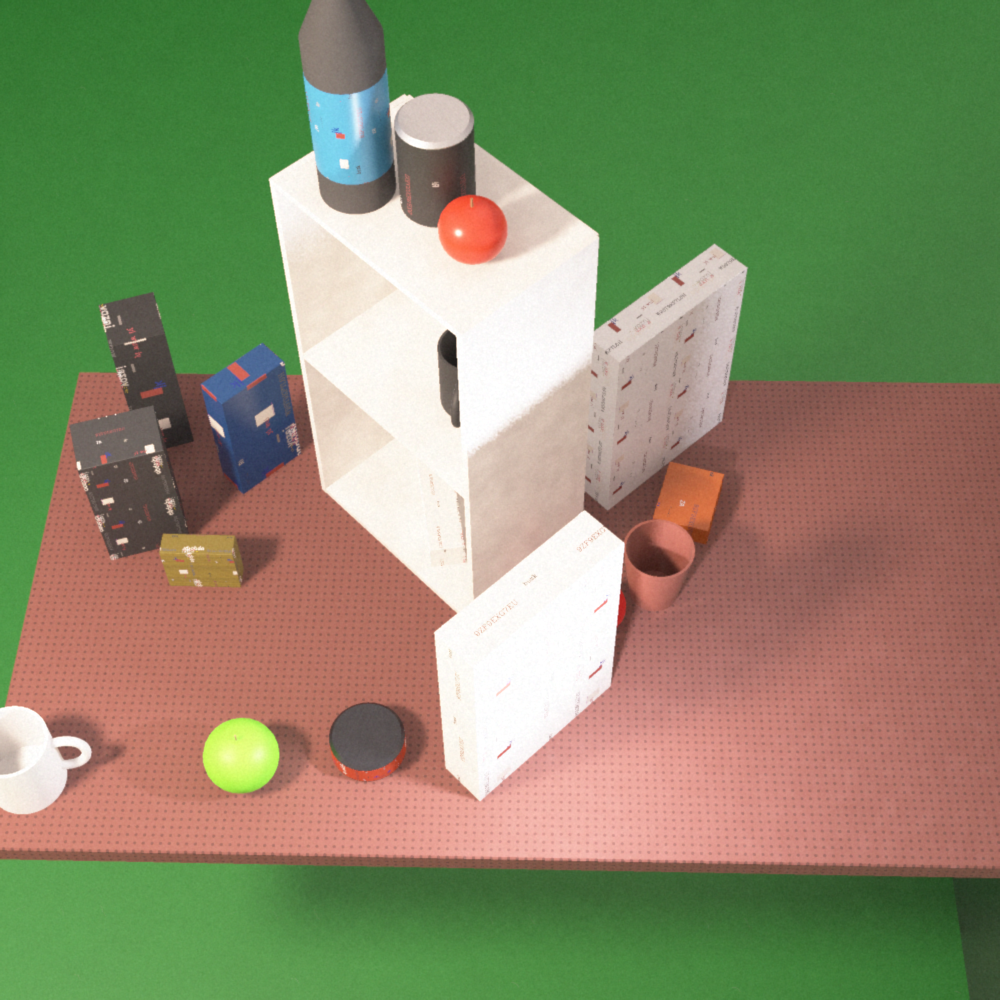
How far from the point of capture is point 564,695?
178.8 centimetres

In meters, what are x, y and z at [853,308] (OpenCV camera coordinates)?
(0.701, -0.380, 3.227)

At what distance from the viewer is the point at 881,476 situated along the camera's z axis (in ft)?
6.727

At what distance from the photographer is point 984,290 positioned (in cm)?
325.1

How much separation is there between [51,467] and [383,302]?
4.456 feet

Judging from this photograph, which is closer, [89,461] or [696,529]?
[89,461]

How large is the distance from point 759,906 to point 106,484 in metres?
1.255

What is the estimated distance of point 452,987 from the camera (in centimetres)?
245.3

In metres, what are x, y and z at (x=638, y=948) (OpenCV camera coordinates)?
(0.212, 0.685, 2.485)

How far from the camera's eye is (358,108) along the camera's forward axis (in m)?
1.477

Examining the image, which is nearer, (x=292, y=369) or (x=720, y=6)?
(x=292, y=369)

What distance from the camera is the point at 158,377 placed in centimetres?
197.5

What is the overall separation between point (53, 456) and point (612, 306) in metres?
1.117

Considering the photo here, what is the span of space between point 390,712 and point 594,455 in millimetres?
401

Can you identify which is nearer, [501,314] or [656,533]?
[501,314]

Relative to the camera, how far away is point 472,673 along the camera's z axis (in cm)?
156.7

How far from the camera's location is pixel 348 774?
1809 millimetres
